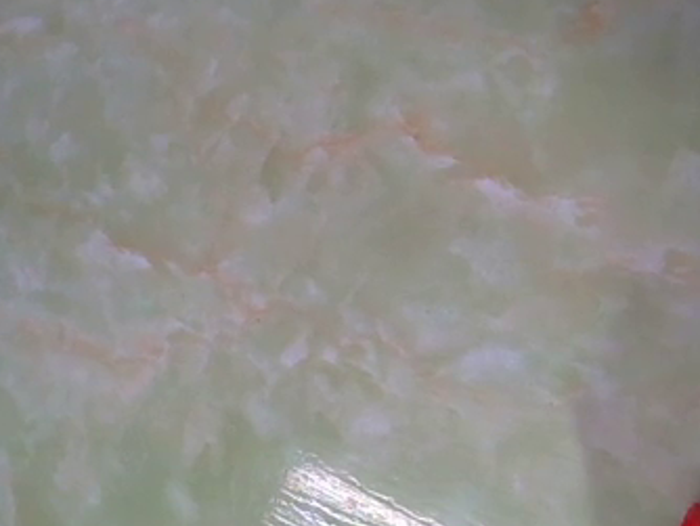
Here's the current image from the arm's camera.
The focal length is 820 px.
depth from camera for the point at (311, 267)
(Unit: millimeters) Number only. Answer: 291
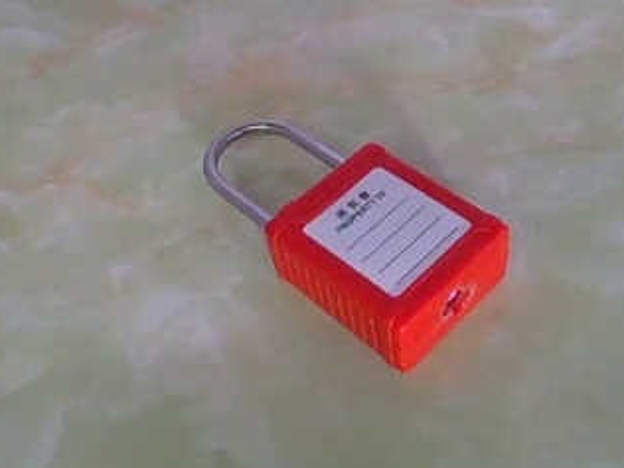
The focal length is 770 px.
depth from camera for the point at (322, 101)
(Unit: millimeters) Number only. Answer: 241
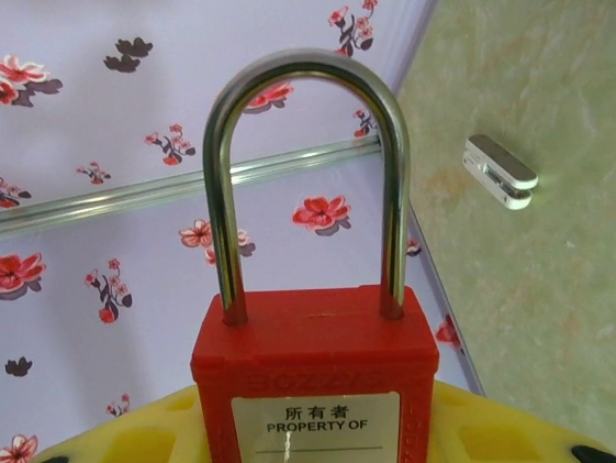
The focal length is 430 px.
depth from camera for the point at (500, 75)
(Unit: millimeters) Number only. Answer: 468
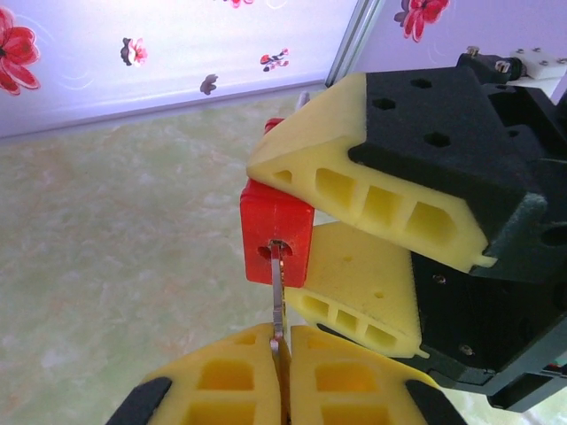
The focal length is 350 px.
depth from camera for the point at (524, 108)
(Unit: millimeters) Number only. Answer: 99
